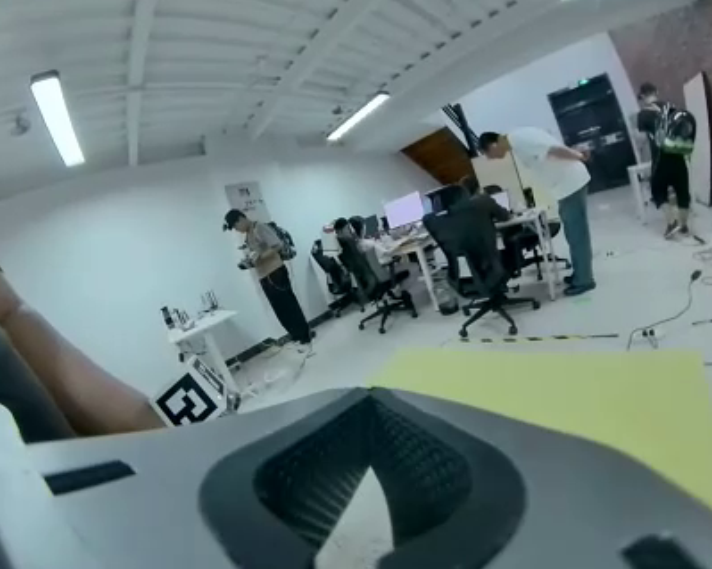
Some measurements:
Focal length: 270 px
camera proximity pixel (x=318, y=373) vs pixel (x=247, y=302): pixel (x=318, y=373)
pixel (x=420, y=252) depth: 2.59 metres
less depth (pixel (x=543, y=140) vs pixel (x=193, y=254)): pixel (x=543, y=140)
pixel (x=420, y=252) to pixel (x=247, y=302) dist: 2.25 metres
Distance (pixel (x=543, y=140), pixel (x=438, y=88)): 2.50 metres
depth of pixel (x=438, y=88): 3.23 metres
